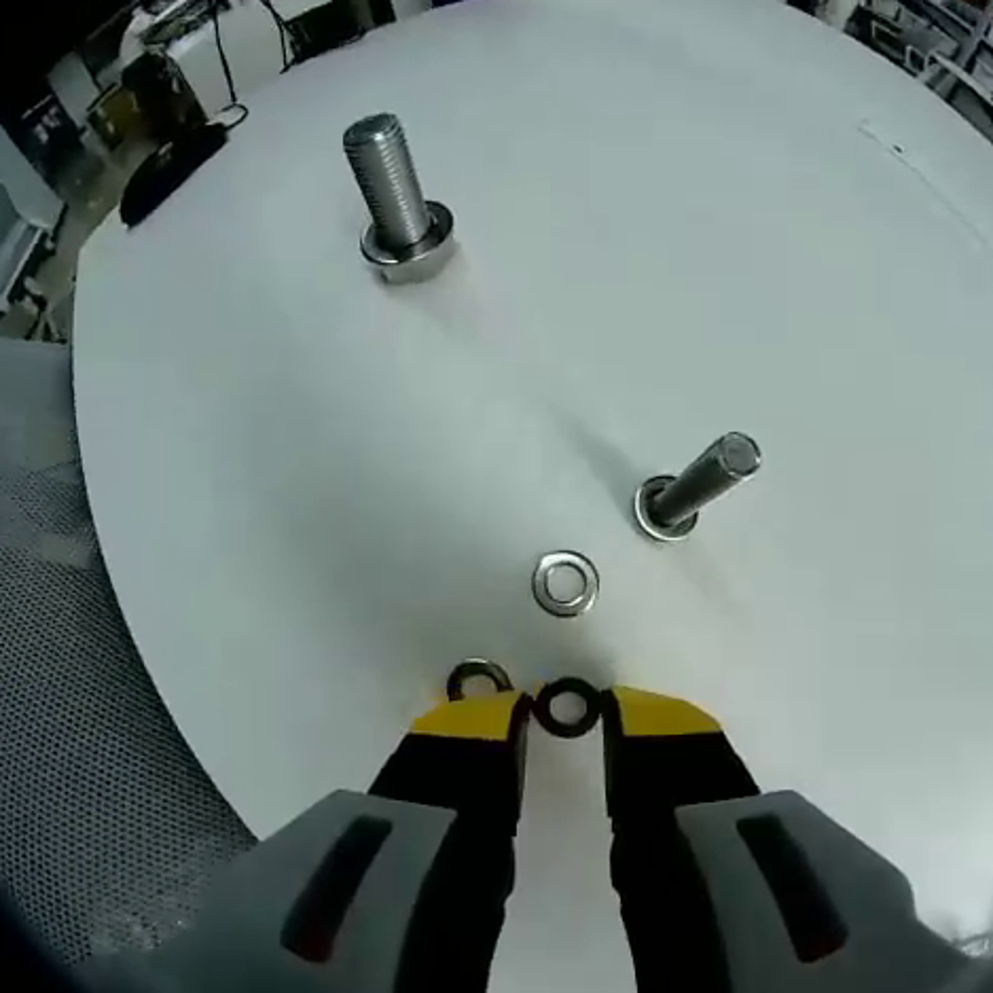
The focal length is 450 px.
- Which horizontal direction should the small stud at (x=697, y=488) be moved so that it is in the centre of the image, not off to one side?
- Left.
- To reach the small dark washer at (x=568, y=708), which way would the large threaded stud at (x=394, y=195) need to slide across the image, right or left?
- Right.
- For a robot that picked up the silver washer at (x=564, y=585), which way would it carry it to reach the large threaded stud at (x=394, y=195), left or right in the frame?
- Left.
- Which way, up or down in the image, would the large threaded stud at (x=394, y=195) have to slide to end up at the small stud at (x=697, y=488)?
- Down.
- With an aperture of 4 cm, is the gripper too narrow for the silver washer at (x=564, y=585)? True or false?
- False.
